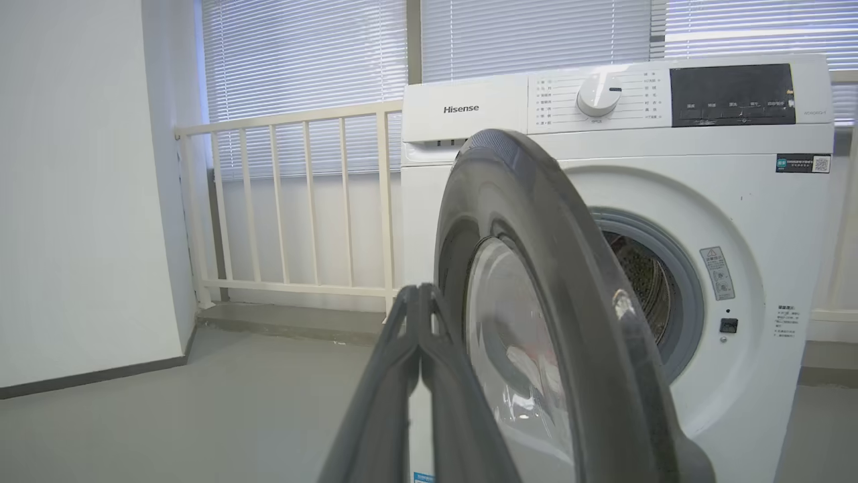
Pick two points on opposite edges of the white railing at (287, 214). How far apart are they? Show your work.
Actual size ≈ 76.4 cm
Edge pixels: (287, 291), (288, 114)
Apparent size = sqrt((288 - 287)^2 + (291 - 114)^2) = 177 px
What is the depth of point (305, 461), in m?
0.765
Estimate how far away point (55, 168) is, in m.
1.059
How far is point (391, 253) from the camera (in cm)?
128.9
